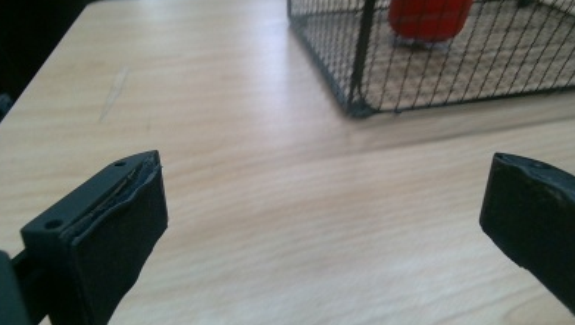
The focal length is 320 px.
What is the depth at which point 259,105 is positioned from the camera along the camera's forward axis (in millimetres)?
247

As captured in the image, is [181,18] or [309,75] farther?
[181,18]

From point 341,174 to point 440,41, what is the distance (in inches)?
7.74

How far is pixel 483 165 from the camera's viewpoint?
0.199 metres

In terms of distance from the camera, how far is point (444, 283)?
0.146m

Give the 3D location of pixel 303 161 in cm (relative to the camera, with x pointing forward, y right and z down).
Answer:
(20.2, 1.0, -0.1)

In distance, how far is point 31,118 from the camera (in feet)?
0.779

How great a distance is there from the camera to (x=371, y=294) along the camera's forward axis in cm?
14.2

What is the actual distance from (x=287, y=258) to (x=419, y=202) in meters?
0.082

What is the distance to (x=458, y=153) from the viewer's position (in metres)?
0.207

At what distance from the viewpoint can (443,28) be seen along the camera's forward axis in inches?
11.25

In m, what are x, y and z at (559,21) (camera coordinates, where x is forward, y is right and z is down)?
(0.366, 0.318, -0.165)

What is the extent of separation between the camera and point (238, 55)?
0.309 m

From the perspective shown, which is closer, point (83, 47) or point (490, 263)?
point (490, 263)

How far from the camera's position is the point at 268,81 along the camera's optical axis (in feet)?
0.894

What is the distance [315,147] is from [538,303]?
13.7 centimetres

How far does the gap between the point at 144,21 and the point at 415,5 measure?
0.298 m

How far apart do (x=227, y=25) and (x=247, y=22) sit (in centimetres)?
2.4

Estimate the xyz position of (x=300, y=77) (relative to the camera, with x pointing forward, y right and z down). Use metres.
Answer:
(0.278, 0.012, -0.074)

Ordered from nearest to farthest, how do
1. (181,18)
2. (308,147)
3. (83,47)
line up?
1. (308,147)
2. (83,47)
3. (181,18)

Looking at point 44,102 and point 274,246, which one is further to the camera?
point 44,102

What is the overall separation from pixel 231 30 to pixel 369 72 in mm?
178

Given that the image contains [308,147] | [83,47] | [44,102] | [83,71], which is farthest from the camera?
[83,47]
